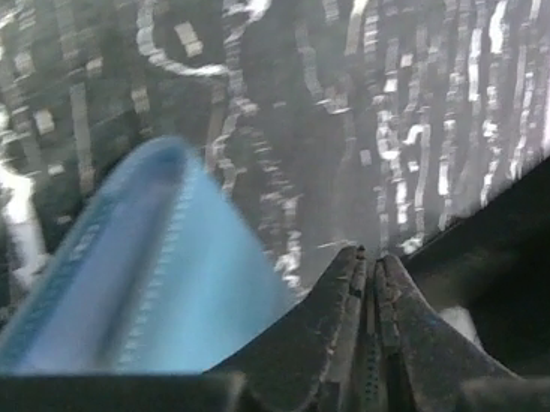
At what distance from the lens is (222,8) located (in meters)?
0.200

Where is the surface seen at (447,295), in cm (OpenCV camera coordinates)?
(5.8, 3.0, 21.4)

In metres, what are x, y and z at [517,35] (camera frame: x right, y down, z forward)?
(0.206, -0.145, 0.521)

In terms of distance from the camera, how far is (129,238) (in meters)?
0.164

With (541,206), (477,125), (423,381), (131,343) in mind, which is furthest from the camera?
(477,125)

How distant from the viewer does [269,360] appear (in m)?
0.084

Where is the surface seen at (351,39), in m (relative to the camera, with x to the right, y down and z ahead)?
(0.033, -0.071, 0.273)

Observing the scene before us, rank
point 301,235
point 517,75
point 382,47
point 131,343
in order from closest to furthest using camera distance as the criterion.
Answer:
1. point 131,343
2. point 301,235
3. point 382,47
4. point 517,75

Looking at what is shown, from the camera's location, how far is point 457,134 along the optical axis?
17.18 inches

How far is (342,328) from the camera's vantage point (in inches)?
3.74

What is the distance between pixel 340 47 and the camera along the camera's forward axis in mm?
268

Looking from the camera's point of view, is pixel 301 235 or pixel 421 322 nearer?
pixel 421 322

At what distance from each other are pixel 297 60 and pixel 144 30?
3.07 inches

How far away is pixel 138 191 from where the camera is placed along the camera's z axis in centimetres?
17.2

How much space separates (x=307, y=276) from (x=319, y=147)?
5.8 centimetres

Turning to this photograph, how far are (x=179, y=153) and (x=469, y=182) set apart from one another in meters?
0.353

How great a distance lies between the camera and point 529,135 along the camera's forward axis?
65.2cm

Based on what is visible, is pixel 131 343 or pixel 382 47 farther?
pixel 382 47

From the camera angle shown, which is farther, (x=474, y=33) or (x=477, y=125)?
(x=477, y=125)

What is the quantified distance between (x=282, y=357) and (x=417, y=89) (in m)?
0.288

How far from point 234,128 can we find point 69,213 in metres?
0.067

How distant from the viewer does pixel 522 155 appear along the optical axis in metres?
0.641

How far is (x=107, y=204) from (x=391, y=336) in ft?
0.326
